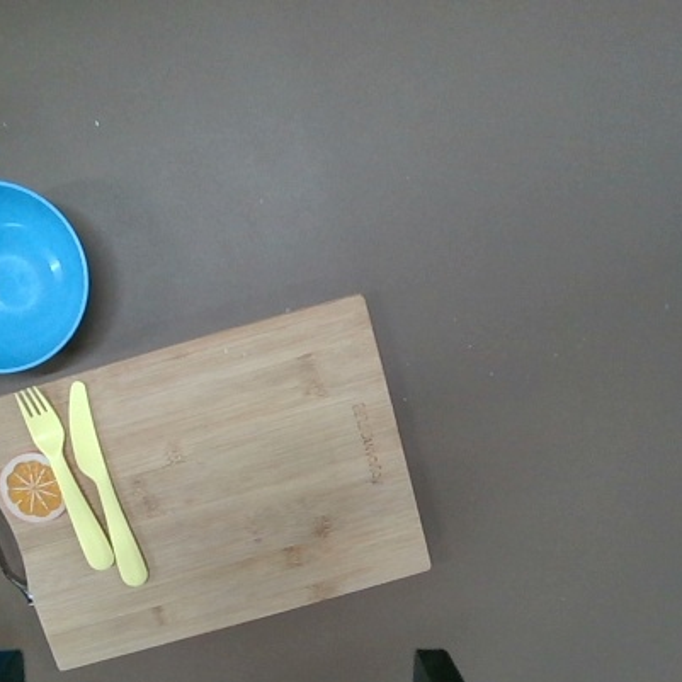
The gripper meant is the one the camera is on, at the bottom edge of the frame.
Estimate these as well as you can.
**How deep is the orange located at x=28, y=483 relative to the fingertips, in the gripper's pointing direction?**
360 millimeters

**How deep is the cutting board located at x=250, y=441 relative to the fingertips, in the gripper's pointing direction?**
366 millimeters

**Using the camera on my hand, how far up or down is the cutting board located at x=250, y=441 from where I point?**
9 millimeters up

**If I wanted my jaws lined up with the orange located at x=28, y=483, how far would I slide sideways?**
177 millimeters to the left

